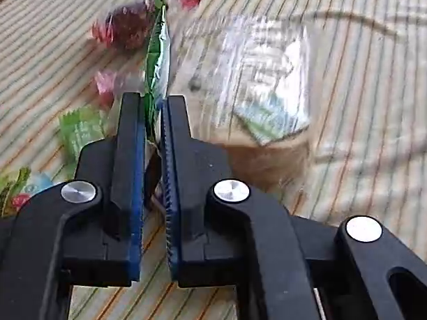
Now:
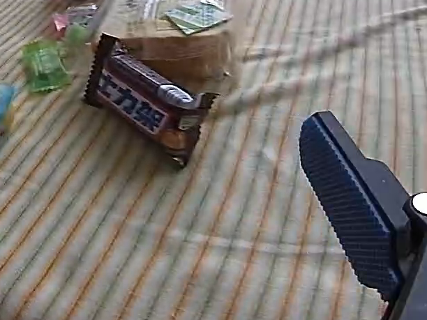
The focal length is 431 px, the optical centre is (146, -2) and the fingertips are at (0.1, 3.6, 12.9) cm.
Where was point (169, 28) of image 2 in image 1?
[242, 134]
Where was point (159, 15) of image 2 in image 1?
[231, 116]
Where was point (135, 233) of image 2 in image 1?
out of view
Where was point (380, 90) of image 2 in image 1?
out of view
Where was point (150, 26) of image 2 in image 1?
[222, 132]
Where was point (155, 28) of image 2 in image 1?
[227, 134]
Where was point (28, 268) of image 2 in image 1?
out of view
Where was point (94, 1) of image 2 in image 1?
[143, 64]
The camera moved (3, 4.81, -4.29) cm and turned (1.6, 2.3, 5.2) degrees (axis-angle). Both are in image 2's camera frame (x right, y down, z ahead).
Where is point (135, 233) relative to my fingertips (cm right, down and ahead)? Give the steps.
Same point in image 1: out of view, so can't triangulate
Estimated depth ≈ 16.0 cm
Right of the camera ≈ -0.4 cm
Down from the camera ≈ 9.8 cm
From the fingertips = (right, down, depth) - fingertips = (-0.4, 9.8, 16.0) - (0.1, 3.6, 12.9) = (-0.5, 6.2, 3.1) cm
Between the fingers? no
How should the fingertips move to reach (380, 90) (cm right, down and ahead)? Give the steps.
Same point in image 1: out of view, so can't triangulate
Estimated depth ≈ 20.2 cm
Right of the camera ≈ 12.5 cm
Down from the camera ≈ 4.9 cm
From the fingertips = (right, down, depth) - fingertips = (12.5, 4.9, 20.2) - (0.1, 3.6, 12.9) = (12.4, 1.3, 7.3) cm
Between the fingers? no
